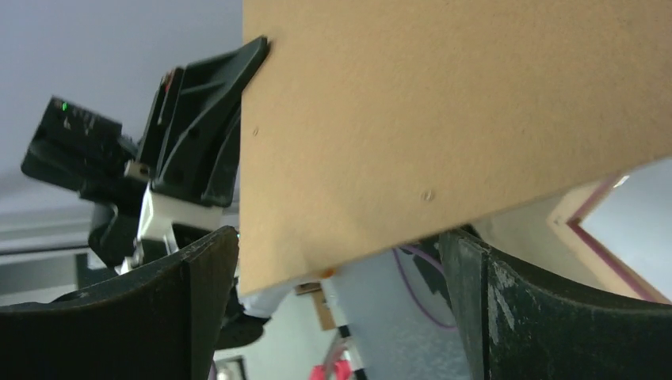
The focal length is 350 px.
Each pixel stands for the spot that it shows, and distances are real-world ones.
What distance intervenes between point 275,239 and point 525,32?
0.138m

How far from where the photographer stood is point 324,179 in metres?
0.165

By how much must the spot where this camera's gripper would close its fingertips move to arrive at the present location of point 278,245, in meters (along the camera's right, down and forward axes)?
(-0.030, 0.009, 0.021)

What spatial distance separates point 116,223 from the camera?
0.316 meters

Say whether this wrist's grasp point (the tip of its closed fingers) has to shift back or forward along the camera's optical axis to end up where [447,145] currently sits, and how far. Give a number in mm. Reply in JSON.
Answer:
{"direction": "back", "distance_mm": 19}

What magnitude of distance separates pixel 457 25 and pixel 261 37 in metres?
0.141

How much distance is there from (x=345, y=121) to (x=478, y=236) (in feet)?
1.032

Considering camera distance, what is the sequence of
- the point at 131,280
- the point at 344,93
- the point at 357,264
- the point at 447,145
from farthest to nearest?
the point at 357,264 → the point at 344,93 → the point at 447,145 → the point at 131,280

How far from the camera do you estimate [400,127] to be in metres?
0.147

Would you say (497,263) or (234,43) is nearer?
(497,263)

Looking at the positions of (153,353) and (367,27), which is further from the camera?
(367,27)

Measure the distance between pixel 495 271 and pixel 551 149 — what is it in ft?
0.142

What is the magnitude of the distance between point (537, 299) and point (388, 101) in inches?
4.16

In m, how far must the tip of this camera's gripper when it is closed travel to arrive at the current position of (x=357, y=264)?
0.644

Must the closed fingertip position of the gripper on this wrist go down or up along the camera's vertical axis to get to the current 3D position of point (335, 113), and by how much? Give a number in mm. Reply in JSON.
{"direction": "up", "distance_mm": 57}

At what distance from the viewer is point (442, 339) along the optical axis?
50.7cm

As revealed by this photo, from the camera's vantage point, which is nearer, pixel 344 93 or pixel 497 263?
pixel 497 263

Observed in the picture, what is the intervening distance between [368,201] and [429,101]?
0.048 m

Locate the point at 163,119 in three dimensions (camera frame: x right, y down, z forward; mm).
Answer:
(-135, -58, 258)

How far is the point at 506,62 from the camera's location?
0.125 m

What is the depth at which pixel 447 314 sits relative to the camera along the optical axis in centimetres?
48.8

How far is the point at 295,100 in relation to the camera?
201 mm

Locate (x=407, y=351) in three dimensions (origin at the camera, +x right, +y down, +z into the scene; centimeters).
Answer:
(11.6, 27.5, 60.8)

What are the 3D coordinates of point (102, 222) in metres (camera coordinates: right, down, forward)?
(-0.224, 0.024, 0.318)

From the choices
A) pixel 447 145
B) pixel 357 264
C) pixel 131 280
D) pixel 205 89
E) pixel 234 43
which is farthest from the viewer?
pixel 357 264

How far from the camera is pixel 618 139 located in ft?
0.312

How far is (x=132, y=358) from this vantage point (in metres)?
0.074
